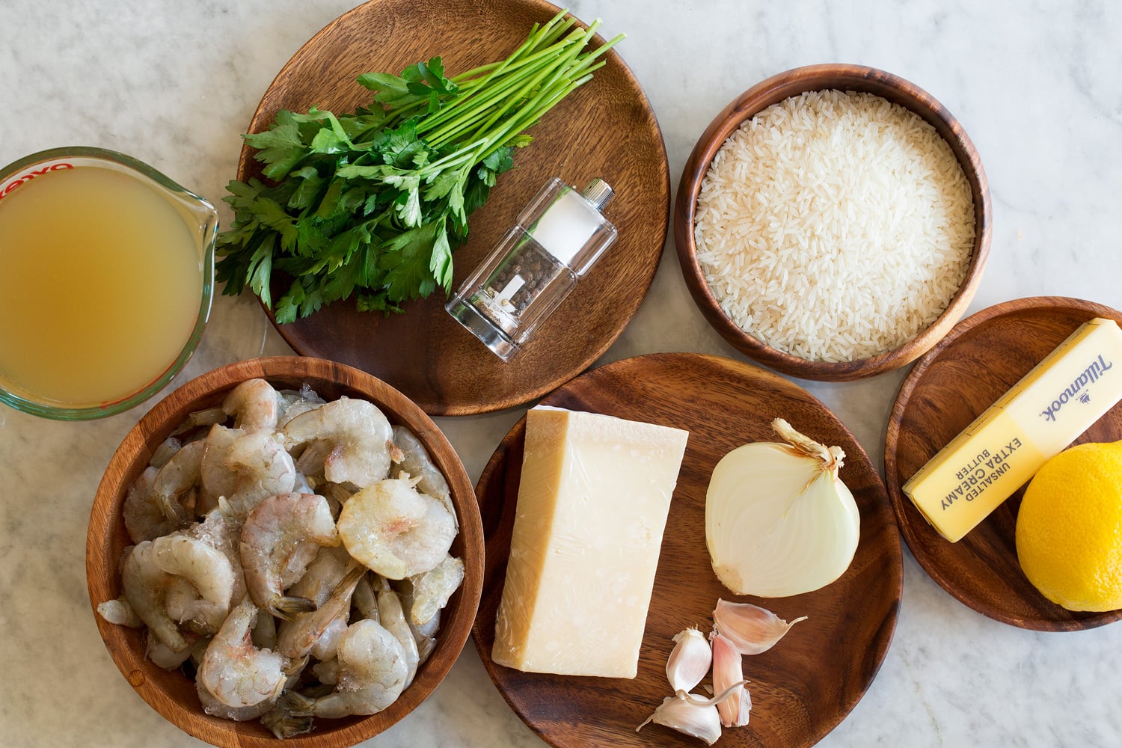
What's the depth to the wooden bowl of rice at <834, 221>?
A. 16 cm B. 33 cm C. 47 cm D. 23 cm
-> C
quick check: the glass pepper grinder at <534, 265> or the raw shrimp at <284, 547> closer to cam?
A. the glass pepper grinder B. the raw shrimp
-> B
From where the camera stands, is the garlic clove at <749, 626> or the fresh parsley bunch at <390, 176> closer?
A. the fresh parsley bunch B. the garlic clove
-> A
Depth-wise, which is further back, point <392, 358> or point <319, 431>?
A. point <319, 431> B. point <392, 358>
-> B
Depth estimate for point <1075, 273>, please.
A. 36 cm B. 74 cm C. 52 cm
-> C
